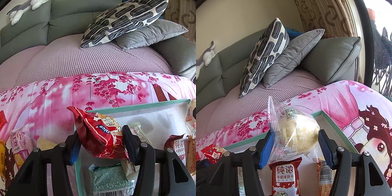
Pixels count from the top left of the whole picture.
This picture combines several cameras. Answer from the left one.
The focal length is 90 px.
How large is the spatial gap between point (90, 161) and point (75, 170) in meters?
0.036

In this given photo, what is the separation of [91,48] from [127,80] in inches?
8.33

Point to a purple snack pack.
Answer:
(21,144)

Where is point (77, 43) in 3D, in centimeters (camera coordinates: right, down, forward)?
(-9.9, -25.8, 37.9)

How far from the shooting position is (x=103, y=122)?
9.2 centimetres

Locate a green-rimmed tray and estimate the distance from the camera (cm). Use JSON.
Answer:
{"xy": [140, 105], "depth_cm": 15.7}

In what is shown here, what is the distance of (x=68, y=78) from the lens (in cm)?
24.6

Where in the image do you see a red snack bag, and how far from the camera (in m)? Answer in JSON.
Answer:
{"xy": [101, 135], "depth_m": 0.080}

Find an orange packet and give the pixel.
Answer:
(195, 155)

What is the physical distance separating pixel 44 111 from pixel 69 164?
0.515 feet

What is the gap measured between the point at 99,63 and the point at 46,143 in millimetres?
266

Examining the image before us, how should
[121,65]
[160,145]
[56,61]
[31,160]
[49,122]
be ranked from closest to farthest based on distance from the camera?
[31,160] < [160,145] < [49,122] < [121,65] < [56,61]

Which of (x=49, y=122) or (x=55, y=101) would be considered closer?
(x=49, y=122)

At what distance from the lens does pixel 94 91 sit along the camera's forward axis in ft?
0.687

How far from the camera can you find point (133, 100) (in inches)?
7.58

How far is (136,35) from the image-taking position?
0.300 m

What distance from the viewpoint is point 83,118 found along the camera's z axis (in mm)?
89

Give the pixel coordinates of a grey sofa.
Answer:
[27, 34]

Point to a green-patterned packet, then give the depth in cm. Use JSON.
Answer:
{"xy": [111, 179], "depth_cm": 8.4}

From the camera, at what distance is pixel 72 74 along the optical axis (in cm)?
27.3

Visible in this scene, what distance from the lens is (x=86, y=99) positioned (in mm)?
198

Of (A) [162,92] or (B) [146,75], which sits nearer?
(A) [162,92]

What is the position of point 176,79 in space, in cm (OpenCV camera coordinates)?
(29.2, -7.6, 24.8)
